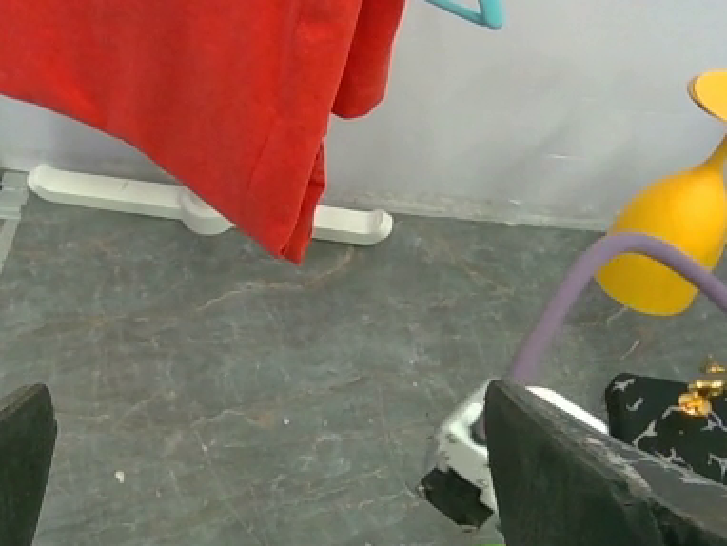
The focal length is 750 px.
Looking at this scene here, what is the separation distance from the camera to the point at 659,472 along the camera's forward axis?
0.10m

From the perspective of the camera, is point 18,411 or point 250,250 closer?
point 18,411

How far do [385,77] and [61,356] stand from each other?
0.38 meters

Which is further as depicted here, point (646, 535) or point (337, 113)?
point (337, 113)

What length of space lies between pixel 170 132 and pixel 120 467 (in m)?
0.27

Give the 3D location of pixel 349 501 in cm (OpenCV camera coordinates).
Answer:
(-1.2, 18.2, 59.0)

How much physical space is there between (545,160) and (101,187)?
1.488 feet

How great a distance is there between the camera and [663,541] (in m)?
0.08

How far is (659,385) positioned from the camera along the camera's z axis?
27.35 inches

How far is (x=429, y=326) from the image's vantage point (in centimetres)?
72.0

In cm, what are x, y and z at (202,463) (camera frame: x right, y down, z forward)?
(-13.1, 15.4, 58.8)

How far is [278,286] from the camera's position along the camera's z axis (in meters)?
0.72

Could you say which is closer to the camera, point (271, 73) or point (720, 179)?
point (271, 73)

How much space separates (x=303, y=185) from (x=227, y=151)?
59 millimetres

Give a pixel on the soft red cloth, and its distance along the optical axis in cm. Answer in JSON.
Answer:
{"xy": [172, 14], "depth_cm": 45.3}

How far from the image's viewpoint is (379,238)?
2.494 feet

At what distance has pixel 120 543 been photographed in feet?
1.75

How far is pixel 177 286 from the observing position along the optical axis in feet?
2.30
